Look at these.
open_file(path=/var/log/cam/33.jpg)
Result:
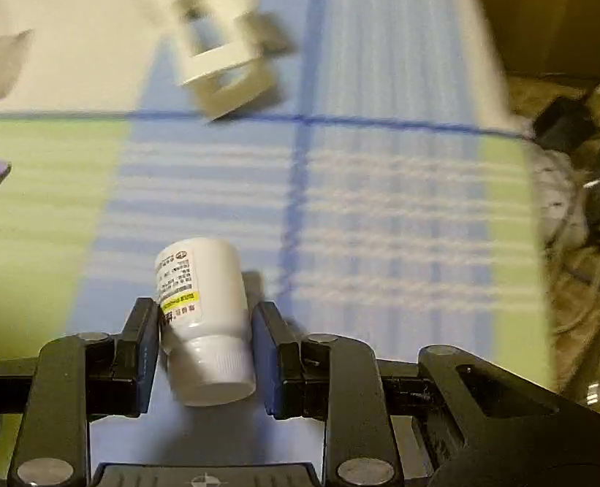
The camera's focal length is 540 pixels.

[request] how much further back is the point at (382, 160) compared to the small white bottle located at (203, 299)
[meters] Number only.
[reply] 0.075
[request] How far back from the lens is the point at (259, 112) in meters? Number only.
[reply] 0.225
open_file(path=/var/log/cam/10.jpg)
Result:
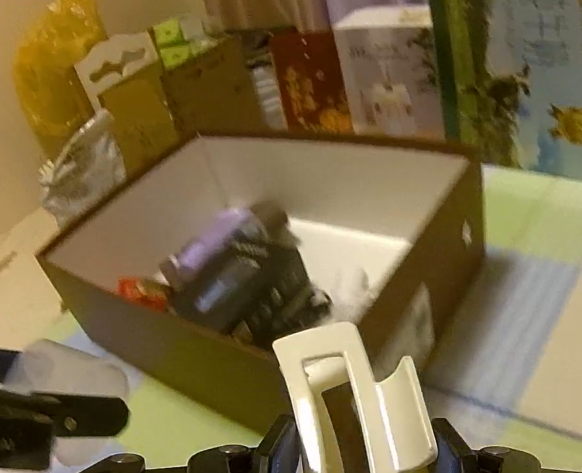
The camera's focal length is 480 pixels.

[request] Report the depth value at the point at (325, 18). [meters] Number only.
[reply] 1.605
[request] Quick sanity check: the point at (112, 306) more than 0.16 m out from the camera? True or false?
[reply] true
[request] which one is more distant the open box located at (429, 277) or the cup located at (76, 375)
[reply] open box
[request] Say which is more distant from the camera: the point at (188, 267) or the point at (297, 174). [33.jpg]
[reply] point at (297, 174)
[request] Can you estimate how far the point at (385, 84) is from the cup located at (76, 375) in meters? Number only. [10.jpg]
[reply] 0.508
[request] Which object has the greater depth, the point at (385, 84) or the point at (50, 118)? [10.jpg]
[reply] point at (50, 118)
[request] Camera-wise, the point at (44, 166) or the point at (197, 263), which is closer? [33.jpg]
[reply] point at (197, 263)
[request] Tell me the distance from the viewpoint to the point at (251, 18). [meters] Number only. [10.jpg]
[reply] 1.887
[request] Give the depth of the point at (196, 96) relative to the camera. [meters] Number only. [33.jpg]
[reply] 0.209
